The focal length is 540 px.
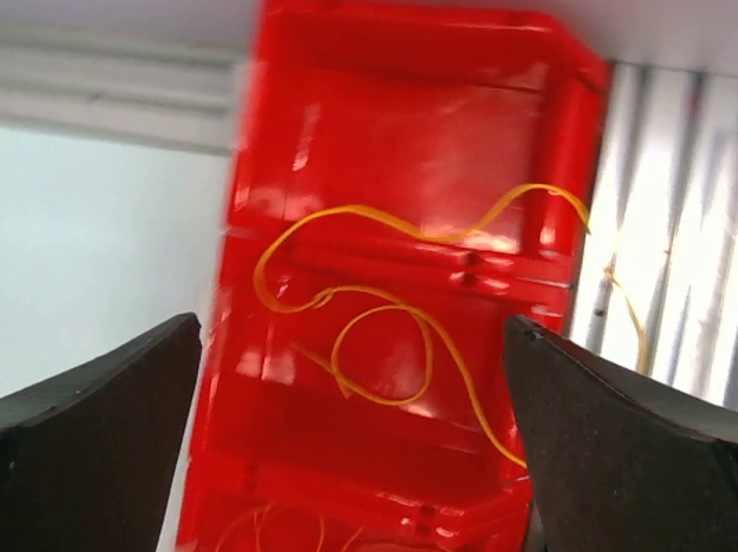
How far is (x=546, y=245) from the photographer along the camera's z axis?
27.9 cm

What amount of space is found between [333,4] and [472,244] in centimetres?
15.3

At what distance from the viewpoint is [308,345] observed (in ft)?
1.115

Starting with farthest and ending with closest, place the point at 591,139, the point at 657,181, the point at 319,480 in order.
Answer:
the point at 657,181 → the point at 591,139 → the point at 319,480

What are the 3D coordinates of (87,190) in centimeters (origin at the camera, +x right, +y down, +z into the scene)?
(-19.3, -5.9, 36.3)

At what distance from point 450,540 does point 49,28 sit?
0.439 m

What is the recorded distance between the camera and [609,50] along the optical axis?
296 mm

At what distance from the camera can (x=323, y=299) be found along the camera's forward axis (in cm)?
33.6

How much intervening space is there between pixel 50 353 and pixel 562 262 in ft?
1.116

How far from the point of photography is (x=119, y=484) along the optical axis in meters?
0.099

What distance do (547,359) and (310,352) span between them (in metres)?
0.236

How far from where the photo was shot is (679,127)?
0.312 metres

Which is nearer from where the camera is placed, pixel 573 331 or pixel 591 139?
pixel 591 139

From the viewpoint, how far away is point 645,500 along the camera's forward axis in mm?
78

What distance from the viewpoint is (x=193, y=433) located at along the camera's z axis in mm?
271

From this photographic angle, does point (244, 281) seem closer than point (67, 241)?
Yes

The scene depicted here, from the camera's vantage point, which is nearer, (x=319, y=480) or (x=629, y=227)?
(x=319, y=480)

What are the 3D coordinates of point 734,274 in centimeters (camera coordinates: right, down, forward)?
(20.6, -0.1, 30.8)

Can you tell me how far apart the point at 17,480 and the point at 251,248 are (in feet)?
0.659

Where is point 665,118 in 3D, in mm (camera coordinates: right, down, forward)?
(171, -91, 312)

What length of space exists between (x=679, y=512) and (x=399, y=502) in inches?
8.05

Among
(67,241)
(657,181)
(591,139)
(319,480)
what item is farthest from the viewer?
(67,241)

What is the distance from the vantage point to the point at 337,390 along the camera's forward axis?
1.110 feet
